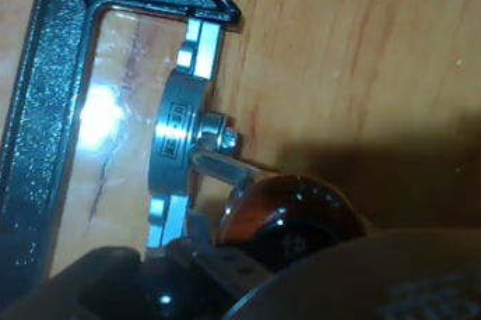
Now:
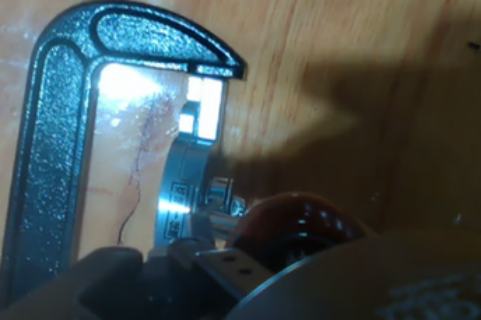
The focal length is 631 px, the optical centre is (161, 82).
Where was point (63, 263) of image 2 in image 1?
[53, 196]
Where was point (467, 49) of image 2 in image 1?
out of view
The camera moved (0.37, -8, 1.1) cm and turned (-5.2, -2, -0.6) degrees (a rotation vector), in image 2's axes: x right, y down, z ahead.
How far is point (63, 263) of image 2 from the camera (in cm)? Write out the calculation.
Match in image 1: (53, 196)
Lens distortion: small
With the camera's turn undone = (53, 196) rotated by (5.2, 2, 0.6) degrees = (76, 136)
Shift in y = 136 - 263 = -127 px
Pixels from centre = 136 - 82 = 54 px
Depth = (focal length · move down - pixels from centre · move ahead) / shift = (631 · (-8) - 54 · 1.1) / (-127) = (-5048 - 59.4) / (-127) = -5107.4 / (-127) = 40.2 cm
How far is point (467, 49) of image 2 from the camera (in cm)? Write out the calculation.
Match in image 1: out of view, so can't triangulate
Estimated depth ≈ 41.0 cm
